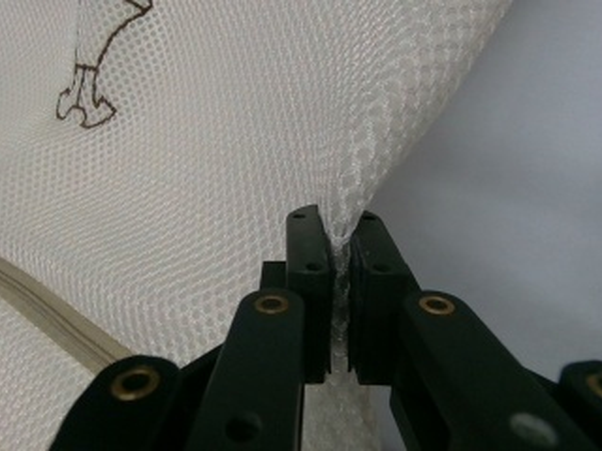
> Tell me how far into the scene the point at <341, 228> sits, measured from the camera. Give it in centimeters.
~9.6 cm.
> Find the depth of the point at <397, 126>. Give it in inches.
~3.9 in.
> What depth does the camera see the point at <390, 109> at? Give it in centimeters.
~9.8 cm.
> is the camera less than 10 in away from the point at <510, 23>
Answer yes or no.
Yes.
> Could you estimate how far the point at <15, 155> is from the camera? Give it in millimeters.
~208 mm.
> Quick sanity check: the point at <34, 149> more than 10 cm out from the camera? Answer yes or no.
Yes.
